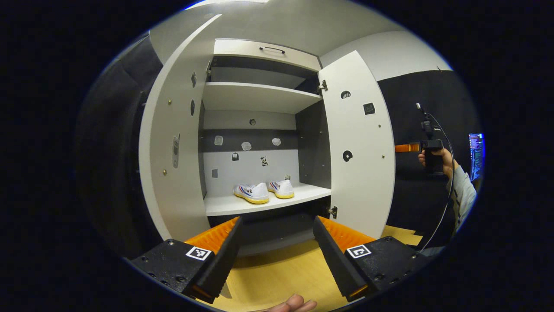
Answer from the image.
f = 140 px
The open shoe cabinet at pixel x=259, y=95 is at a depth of 51.0 centimetres.
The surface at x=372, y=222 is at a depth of 33.0 centimetres.
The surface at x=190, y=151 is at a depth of 26.0 centimetres.
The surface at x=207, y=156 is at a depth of 58.6 centimetres.
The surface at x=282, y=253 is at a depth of 46.8 centimetres.
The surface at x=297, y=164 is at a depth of 78.0 centimetres.
